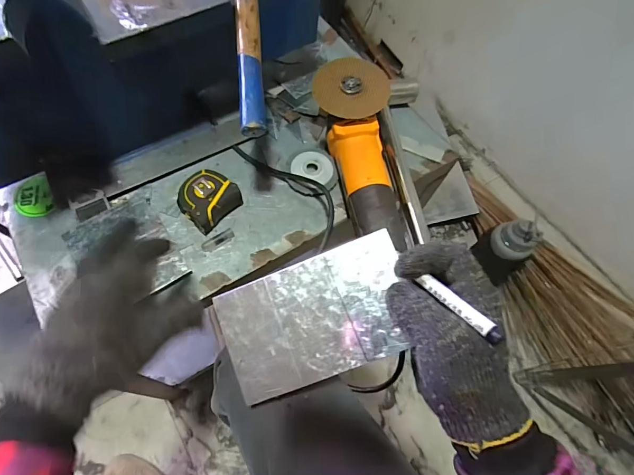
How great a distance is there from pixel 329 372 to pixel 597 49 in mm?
1134

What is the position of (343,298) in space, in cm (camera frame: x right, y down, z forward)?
(2.2, 5.3, 32.6)

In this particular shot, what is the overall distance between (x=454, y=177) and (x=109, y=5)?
3.177ft

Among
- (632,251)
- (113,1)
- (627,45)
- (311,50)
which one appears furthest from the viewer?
(632,251)

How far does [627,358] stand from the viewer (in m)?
0.992

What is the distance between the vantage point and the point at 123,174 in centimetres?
49.3

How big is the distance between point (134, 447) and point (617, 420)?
111.7cm

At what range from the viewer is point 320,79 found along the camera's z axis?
0.492 m

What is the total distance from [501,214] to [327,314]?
93.8 centimetres

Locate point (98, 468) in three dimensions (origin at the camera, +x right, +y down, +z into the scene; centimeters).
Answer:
(-48.9, 51.8, 78.8)

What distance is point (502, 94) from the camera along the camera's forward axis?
4.192 feet

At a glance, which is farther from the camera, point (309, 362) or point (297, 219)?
point (297, 219)

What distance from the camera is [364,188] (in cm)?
47.7

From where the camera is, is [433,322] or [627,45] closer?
[433,322]

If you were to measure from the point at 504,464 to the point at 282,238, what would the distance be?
32.1cm

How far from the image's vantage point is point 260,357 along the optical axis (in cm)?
32.3

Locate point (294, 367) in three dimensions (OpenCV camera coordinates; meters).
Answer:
(-0.020, 0.111, 0.318)

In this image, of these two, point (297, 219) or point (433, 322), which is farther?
point (297, 219)

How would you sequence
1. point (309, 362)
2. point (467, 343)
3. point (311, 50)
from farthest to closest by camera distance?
point (311, 50), point (309, 362), point (467, 343)

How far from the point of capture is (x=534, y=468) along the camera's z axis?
0.889 feet

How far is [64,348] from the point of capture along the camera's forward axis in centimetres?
25.6

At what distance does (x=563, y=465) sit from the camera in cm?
27.5

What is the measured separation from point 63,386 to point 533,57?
136.3cm
